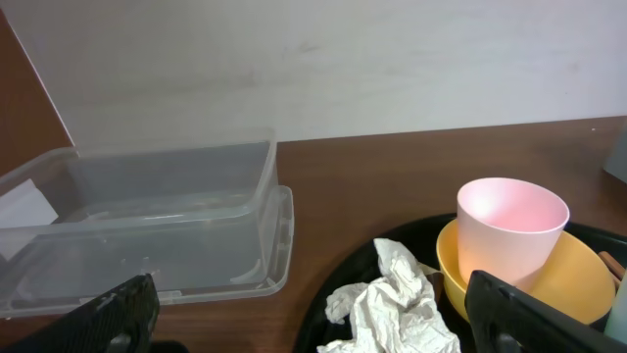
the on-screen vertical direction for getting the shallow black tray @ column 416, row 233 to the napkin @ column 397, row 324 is down
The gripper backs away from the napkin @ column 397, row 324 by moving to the left.
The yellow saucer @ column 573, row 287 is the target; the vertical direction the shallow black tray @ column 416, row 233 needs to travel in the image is down.
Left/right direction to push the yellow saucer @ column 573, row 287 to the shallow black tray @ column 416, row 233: left.
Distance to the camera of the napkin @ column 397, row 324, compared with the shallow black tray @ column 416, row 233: closer.
